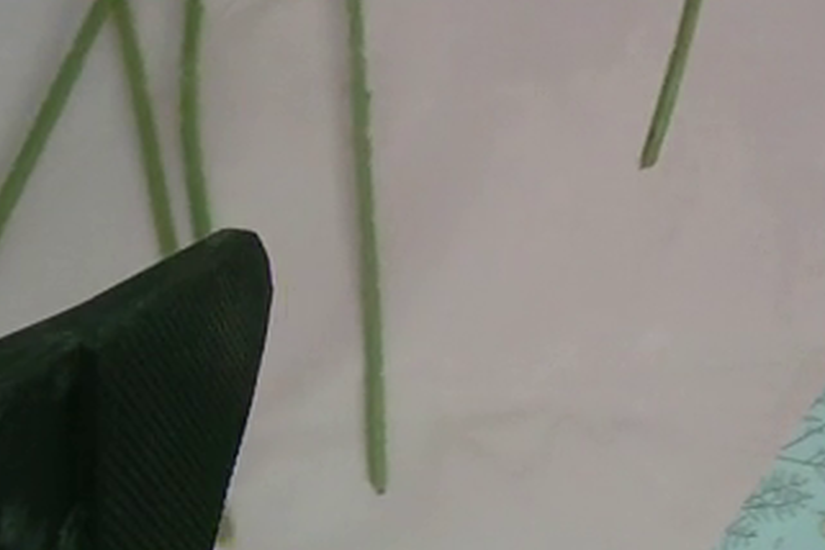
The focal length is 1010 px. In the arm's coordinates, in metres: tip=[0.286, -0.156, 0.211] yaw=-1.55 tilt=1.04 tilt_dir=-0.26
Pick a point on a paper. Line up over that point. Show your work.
Paper: pixel (612, 332)
Where the gripper would land: (325, 242)
Error right in the picture ≈ 0.106 m
Error up in the picture ≈ -0.033 m
Picture right, in the arm's axes = (cos(yaw), sin(yaw)) = (cos(-1.55), sin(-1.55)) = (0.021, -1.000)
Picture up, in the arm's axes = (-sin(yaw), cos(yaw)) = (1.000, 0.021)
Move = error right × picture right + error up × picture up = 0.106 × (0.021, -1.000) + (-0.033) × (1.000, 0.021) = (-0.031, -0.107) m
Goal = tip + move = (0.286, -0.156) + (-0.031, -0.107) = (0.255, -0.263) m
Distance to move = √((-0.031)² + (-0.107)²) = 0.111 m
Lined up to begin with (within 0.02 m)? 0.111 ≥ 0.02, so no
